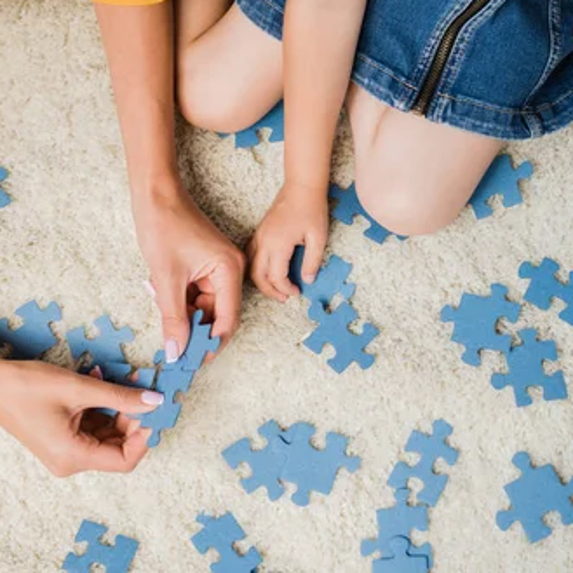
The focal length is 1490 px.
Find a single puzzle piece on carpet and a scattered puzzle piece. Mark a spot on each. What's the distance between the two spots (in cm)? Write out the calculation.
Single puzzle piece on carpet: at (425, 464), depth ≈ 113.5 cm
Scattered puzzle piece: at (537, 498), depth ≈ 112.2 cm
Gap in the image plane ≈ 8.6 cm
Depth gap = 113.5 - 112.2 = 1.3 cm
Distance = sqrt(gap in the image plane^2 + depth gap^2) = sqrt(8.6^2 + 1.3^2) = 8.7 cm
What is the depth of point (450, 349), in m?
1.156
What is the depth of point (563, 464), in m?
1.130
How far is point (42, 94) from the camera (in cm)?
122.5
